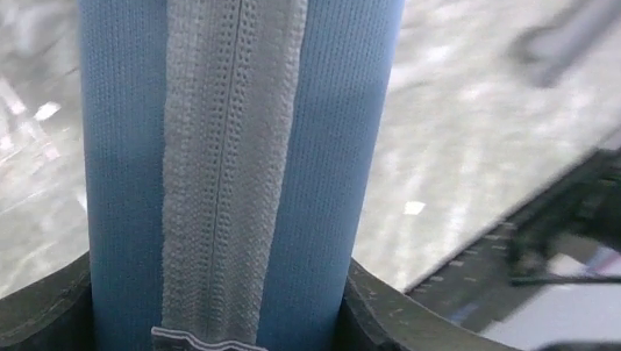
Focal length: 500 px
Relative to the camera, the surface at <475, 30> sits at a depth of 12.4 in.
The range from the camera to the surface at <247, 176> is 2.7 in.
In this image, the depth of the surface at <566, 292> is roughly 22.1 in.
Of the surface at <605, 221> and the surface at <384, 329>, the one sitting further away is the surface at <605, 221>.
